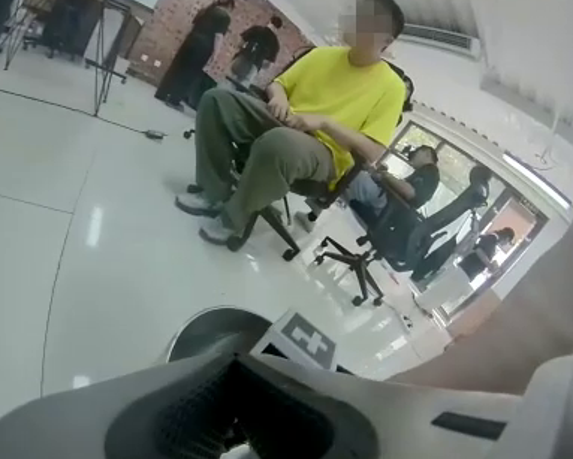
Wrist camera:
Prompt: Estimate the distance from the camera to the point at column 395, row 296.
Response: 2.37 meters from the camera.

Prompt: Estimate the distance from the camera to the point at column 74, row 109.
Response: 0.91 meters from the camera.

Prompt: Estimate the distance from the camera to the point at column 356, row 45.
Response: 0.76 meters from the camera.

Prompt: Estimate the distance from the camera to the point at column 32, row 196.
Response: 0.41 meters from the camera.

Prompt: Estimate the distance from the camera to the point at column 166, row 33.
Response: 2.70 meters from the camera.

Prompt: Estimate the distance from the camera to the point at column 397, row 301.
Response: 2.26 meters from the camera.

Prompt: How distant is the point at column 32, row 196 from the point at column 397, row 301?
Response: About 2.79 meters apart.

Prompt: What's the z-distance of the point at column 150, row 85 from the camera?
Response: Around 2.94 meters.

